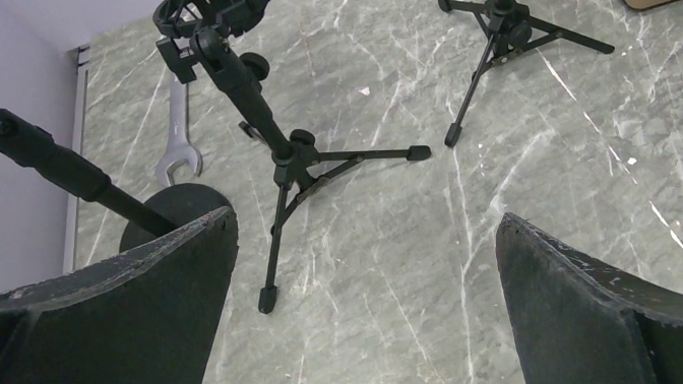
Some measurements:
how far till the fingertips are even with the small black tripod stand at 510,24
=> 0.262 meters.
Tell me whether the jaws would still fall short of the shock-mount tripod at 223,7 once pushed 0.5 meters along their axis. Yes or no?
=> No.
How far would the fingers have to move in a straight line to touch the wrench?
=> 0.375 meters.
